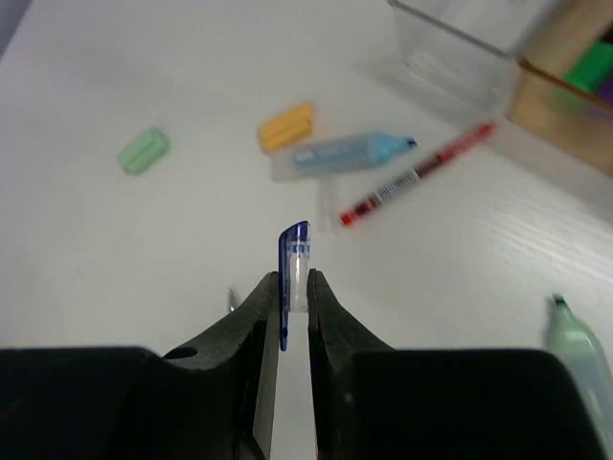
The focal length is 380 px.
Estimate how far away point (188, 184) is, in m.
0.310
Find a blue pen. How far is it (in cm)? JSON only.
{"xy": [294, 241], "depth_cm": 15.7}
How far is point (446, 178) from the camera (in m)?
0.245
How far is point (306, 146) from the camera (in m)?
0.276
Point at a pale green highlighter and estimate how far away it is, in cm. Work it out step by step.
Pixel: (151, 144)
Endpoints: (123, 168), (163, 134)
Size in pixels = sqrt((163 - 123)^2 + (168 - 134)^2) = 52 px
Actual size: about 4.4 cm
Depth = focal length * actual size / size in pixels = 380 * 4.4 / 52 = 32.2 cm
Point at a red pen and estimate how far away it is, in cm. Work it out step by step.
Pixel: (409, 177)
Endpoints: (342, 222), (494, 124)
Size in pixels = sqrt((494 - 342)^2 + (222 - 124)^2) = 181 px
Actual size: about 11.4 cm
Depth = focal length * actual size / size in pixels = 380 * 11.4 / 181 = 23.9 cm
